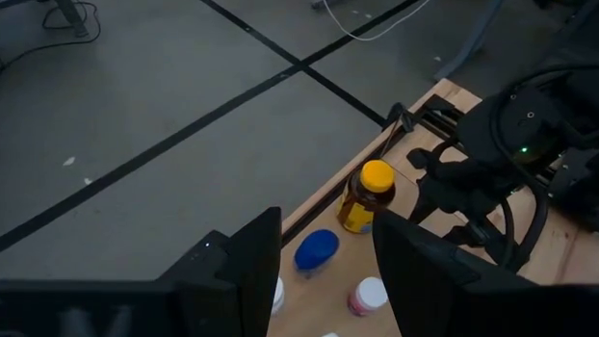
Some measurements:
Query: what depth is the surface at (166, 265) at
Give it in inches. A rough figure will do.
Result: Roughly 52 inches from the viewpoint.
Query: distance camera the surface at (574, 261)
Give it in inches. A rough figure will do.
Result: It's roughly 23 inches from the lens.
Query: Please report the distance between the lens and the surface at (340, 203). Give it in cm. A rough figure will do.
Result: 53 centimeters or so.
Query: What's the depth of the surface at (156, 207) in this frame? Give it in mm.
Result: Its depth is about 1467 millimeters.
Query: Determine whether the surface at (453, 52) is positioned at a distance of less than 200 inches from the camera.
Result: yep
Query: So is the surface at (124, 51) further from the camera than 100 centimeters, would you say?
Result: yep
